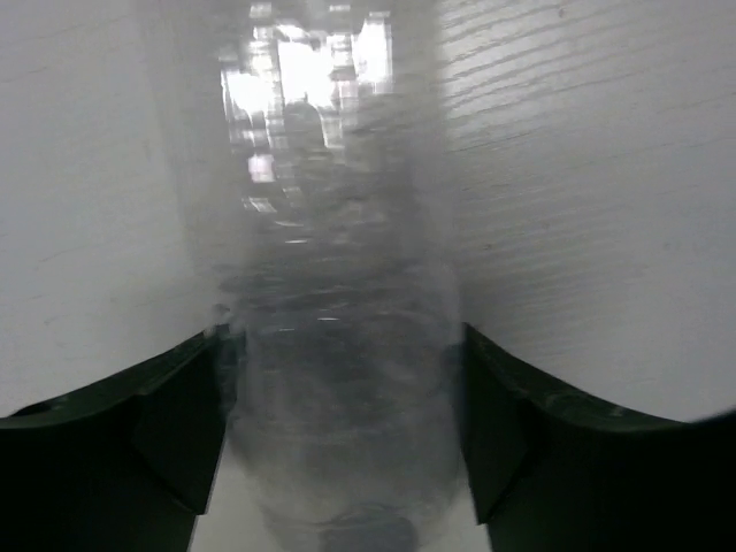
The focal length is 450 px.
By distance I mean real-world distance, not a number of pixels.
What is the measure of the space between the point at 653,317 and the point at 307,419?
0.395ft

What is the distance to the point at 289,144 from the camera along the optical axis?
13.6 cm

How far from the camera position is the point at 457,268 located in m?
0.145

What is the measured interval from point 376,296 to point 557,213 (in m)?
0.062

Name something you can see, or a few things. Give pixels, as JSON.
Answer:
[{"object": "clear bottle", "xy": [345, 344]}]

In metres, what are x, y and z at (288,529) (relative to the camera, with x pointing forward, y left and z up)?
(0.177, 0.028, -0.098)

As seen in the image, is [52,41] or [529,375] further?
[52,41]

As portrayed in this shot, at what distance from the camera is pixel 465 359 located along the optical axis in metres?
0.127

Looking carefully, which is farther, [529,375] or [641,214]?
[641,214]

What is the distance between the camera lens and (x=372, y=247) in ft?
0.477

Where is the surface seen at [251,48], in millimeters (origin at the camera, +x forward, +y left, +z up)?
(129, 31, 67)

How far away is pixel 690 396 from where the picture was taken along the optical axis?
0.150 m

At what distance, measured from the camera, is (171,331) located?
160mm

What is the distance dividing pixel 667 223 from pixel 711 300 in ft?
0.098

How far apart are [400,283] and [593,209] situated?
6.3 cm

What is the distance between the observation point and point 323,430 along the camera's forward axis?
0.161 meters

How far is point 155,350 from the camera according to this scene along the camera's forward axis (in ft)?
0.534
